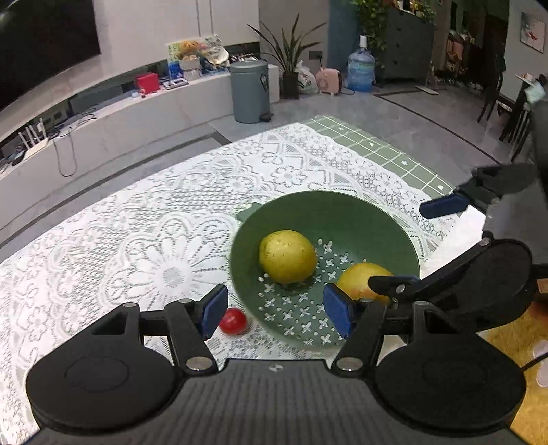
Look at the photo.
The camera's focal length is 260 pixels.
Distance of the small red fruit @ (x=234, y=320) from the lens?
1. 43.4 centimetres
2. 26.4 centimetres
2.
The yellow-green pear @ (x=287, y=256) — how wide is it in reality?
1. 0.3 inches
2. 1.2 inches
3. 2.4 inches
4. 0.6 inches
3.
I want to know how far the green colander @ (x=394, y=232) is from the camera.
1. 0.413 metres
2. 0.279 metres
2.
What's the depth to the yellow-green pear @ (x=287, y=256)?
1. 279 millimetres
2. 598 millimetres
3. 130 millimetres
1.
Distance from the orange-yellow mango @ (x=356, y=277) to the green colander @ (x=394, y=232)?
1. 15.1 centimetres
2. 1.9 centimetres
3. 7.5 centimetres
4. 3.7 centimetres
3.
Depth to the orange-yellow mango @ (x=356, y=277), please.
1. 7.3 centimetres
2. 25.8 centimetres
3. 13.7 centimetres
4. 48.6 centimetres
2.
